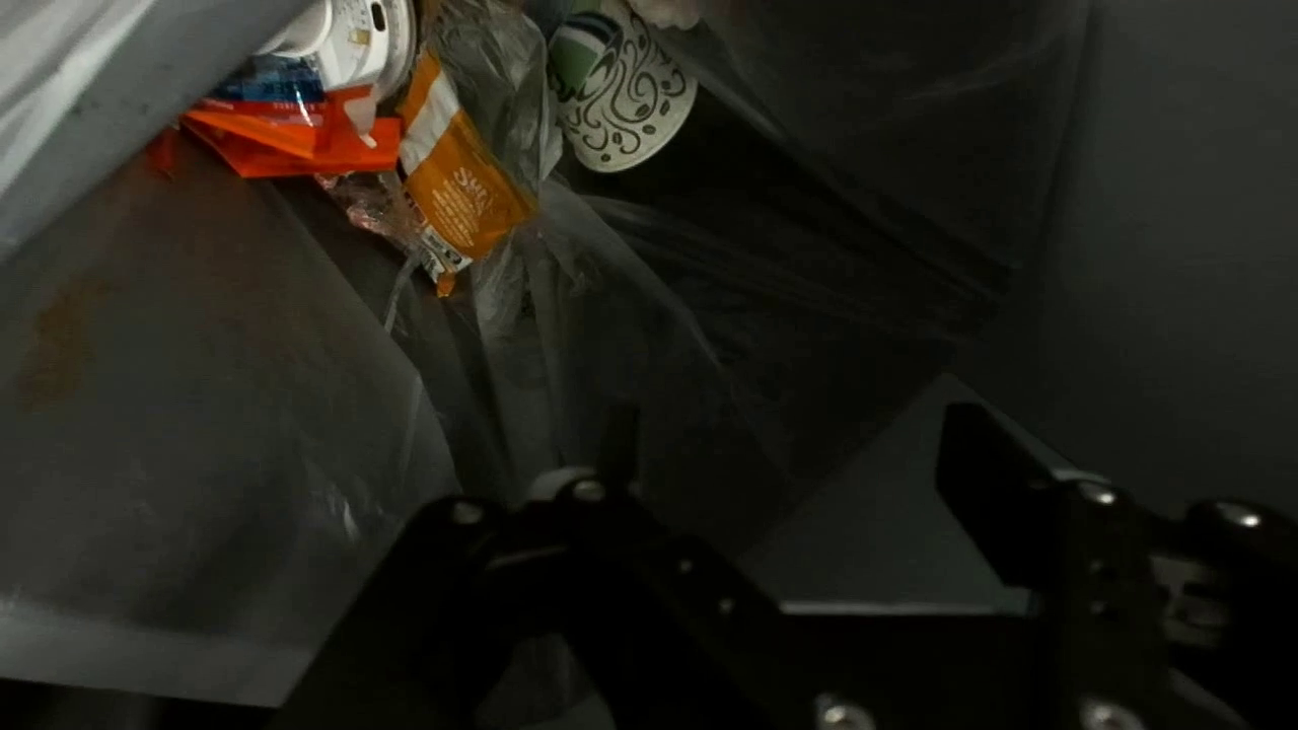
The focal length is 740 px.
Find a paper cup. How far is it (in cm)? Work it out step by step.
Location: (624, 89)
Edges: (561, 126), (655, 42)
Apparent span = sqrt((655 - 561)^2 + (126 - 42)^2) = 126 px
Physical span ≈ 6.8 cm
Depth = focal length * physical span / apparent span = 740 * 6.8 / 126 = 39.9 cm
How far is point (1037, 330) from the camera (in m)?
0.443
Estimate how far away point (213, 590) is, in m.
0.218
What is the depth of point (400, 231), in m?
0.368
